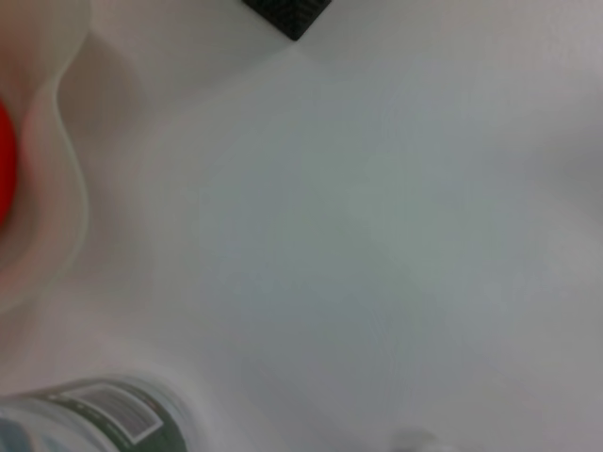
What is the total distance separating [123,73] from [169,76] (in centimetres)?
1.7

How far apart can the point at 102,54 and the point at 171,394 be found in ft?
0.425

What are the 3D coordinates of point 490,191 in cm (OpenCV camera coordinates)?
(7.2, -1.4, 21.3)

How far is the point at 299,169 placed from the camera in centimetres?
21.4

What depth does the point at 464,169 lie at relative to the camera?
0.214 m

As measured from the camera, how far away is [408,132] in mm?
217

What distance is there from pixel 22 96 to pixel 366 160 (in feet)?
0.415

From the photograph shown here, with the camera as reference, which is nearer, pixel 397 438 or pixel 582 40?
pixel 397 438

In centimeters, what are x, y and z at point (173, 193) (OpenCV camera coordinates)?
(-4.5, -1.3, 21.2)

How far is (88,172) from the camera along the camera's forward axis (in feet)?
0.698

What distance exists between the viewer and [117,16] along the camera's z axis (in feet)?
0.736

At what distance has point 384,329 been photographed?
203 millimetres

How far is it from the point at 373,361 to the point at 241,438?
5.2cm

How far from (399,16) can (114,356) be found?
166 mm

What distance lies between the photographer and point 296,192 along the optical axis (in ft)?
0.696

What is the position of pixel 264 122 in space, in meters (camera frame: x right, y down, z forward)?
(-0.011, -0.040, 0.217)

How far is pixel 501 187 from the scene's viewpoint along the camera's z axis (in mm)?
213

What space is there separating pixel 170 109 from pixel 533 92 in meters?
0.138

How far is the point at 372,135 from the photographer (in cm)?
21.6
